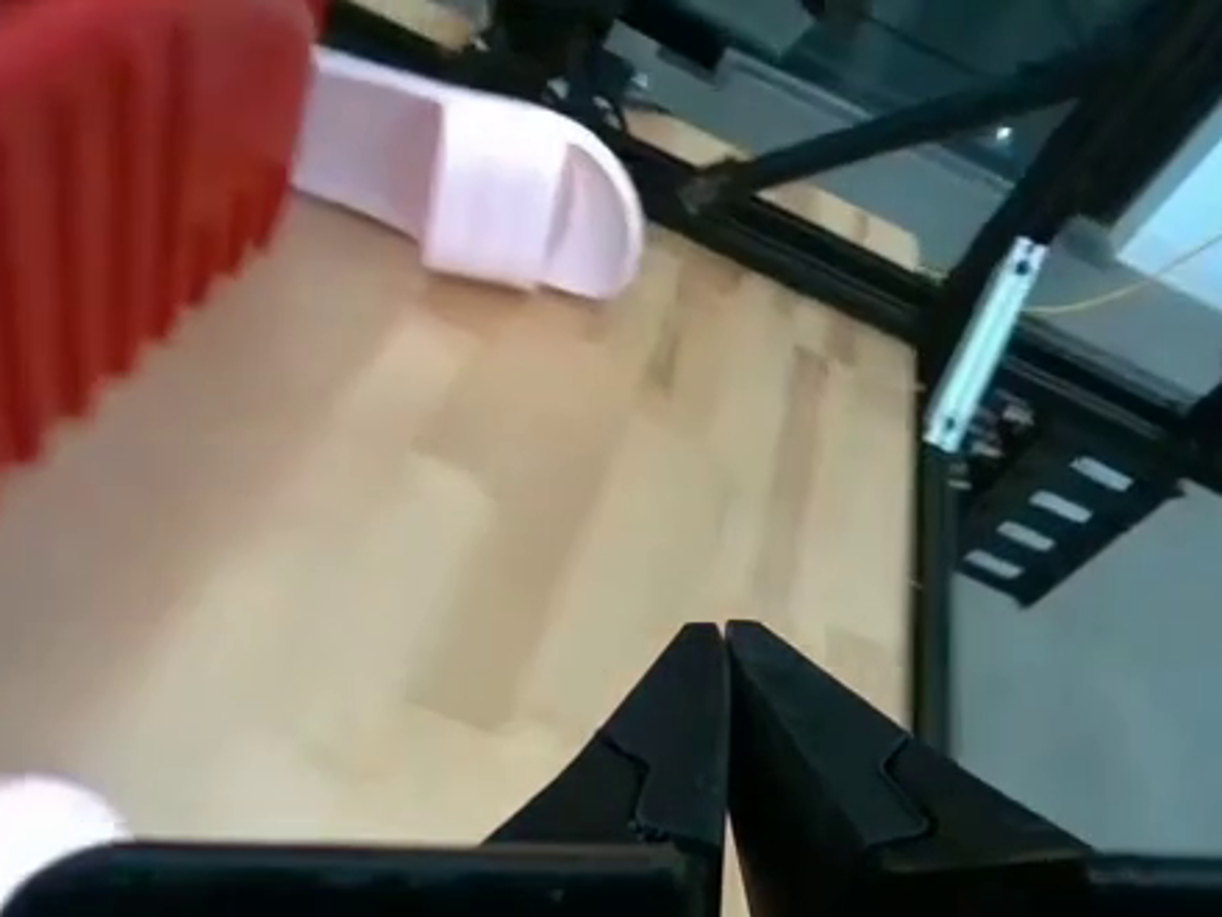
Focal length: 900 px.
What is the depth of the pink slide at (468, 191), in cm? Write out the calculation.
Real span ≈ 9.9 cm
Edges: (447, 270), (494, 95)
Span in pixels = sqrt((494 - 447)^2 + (270 - 95)^2) = 181 px
Distance from the camera = focal length * real span / span in pixels = 900 * 9.9 / 181 = 49.2 cm
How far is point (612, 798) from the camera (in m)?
0.06
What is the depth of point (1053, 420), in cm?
66.1
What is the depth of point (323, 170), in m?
0.54
